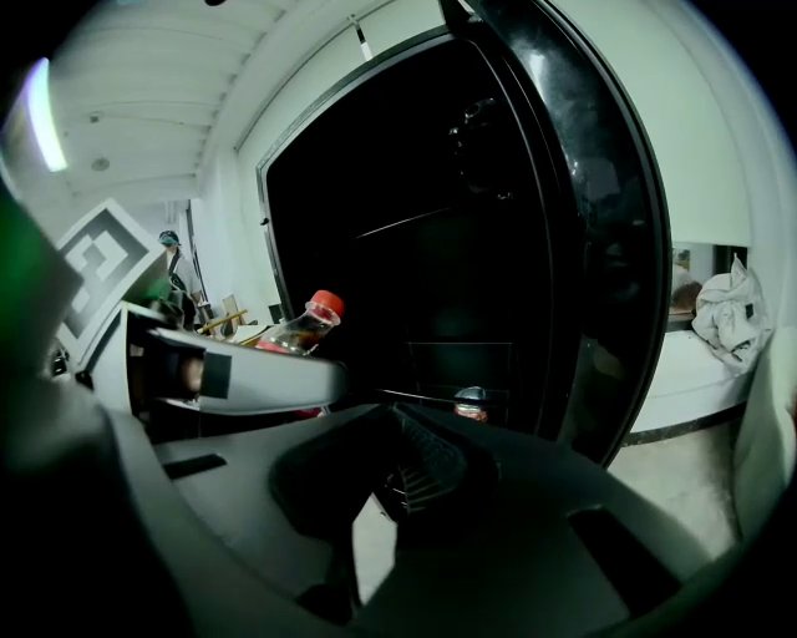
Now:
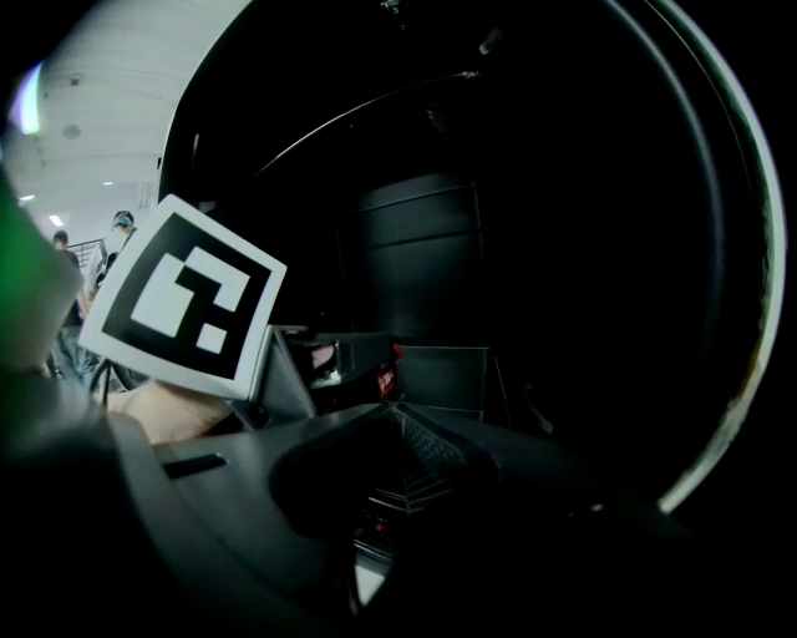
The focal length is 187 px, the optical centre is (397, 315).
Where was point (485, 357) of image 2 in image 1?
[509, 349]
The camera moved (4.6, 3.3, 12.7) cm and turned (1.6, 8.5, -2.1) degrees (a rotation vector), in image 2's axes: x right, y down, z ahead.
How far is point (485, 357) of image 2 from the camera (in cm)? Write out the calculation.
Same point in image 1: (509, 349)
Lens distortion: too large to triangulate
Depth ≈ 31.6 cm
